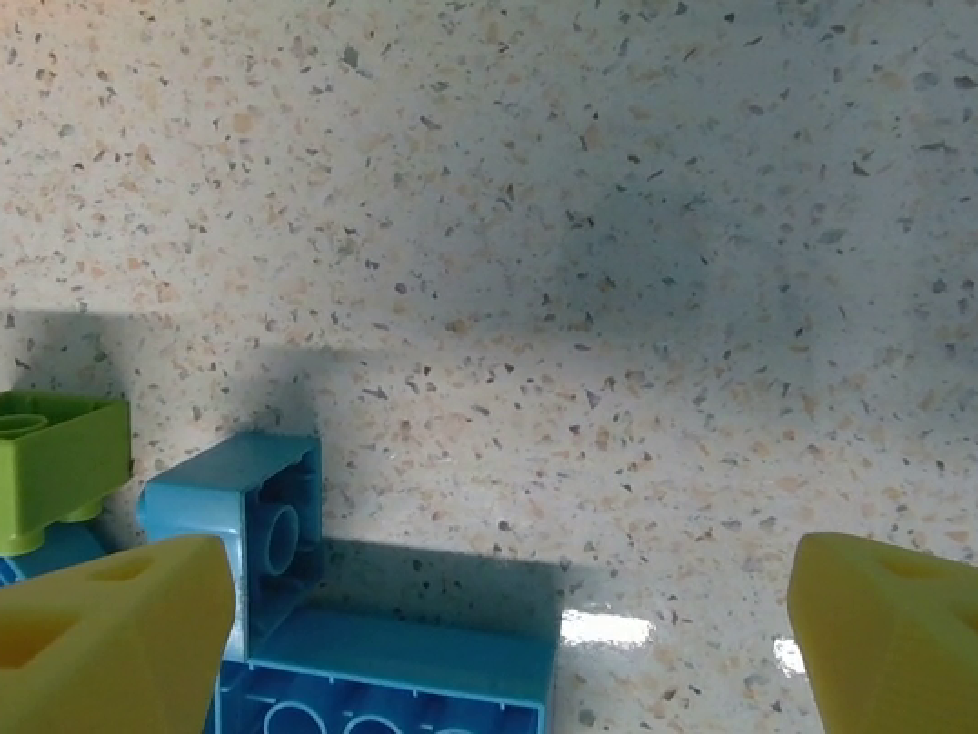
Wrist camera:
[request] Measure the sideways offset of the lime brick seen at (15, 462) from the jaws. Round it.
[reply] Estimate: 9 cm left.
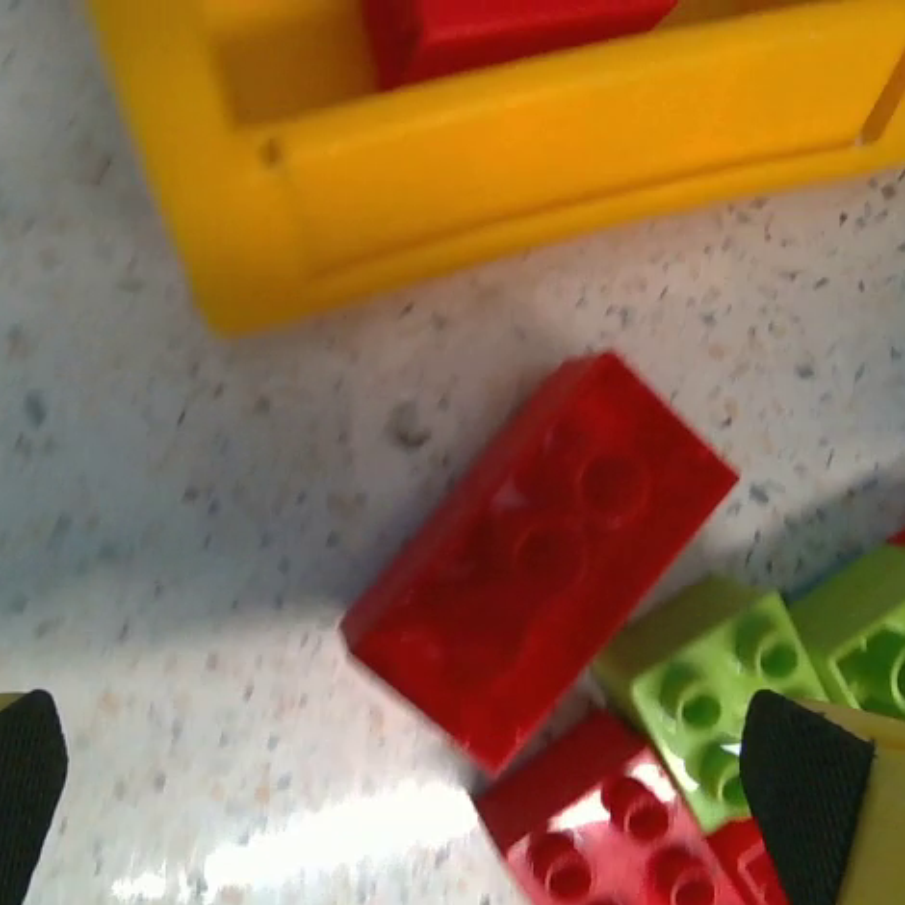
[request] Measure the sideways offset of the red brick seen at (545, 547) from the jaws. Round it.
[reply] Estimate: 2 cm right.
